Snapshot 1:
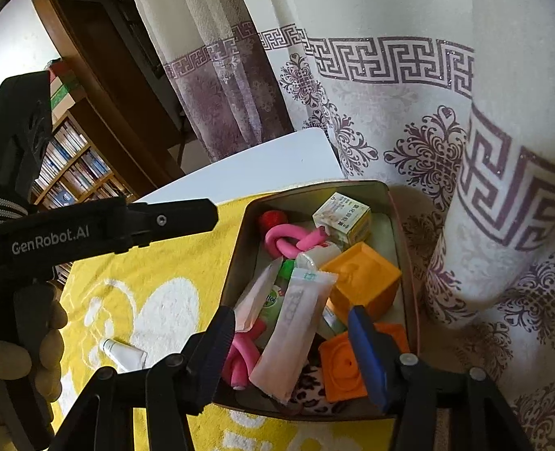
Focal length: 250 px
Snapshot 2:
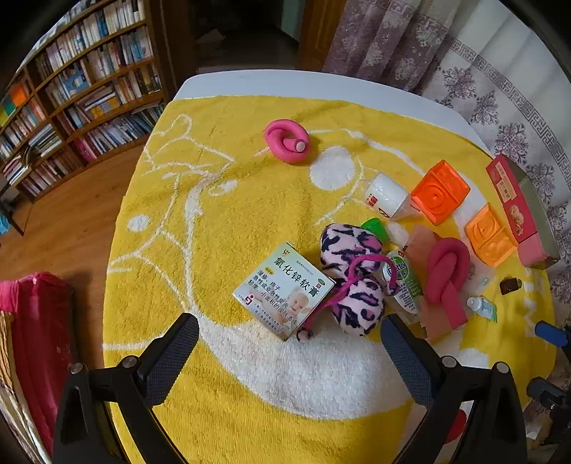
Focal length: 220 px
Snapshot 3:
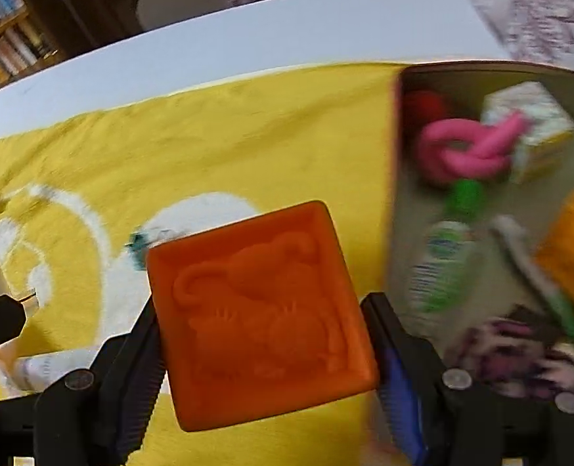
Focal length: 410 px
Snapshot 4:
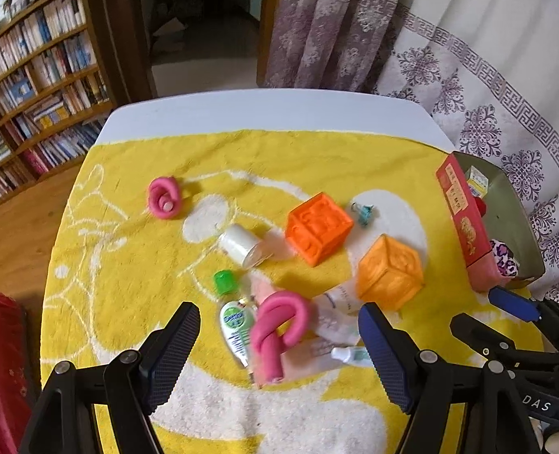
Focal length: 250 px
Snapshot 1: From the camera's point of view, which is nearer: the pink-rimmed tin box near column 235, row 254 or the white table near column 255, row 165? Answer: pink-rimmed tin box
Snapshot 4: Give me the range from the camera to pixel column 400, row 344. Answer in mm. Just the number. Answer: 77
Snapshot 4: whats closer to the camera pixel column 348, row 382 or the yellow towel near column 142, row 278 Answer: pixel column 348, row 382
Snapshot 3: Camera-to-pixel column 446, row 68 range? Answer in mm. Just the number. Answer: 254
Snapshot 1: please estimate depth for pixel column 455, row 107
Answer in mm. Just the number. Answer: 164
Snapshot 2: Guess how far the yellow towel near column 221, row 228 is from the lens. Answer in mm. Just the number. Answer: 196
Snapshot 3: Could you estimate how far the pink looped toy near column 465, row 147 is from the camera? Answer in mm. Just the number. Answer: 249
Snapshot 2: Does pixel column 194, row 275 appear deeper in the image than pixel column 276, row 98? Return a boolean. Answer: false
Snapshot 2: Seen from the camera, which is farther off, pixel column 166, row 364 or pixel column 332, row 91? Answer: pixel column 332, row 91
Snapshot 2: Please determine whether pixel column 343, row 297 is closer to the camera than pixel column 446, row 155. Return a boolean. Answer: true
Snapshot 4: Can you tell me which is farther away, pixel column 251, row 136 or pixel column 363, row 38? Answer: pixel column 363, row 38
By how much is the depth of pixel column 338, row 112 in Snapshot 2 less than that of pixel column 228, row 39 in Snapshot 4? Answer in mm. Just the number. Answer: 1896
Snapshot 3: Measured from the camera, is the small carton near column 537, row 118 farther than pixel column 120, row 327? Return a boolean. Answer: false
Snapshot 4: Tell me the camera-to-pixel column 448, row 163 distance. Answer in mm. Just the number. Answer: 357
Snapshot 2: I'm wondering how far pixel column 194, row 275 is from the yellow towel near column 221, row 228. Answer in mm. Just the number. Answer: 50
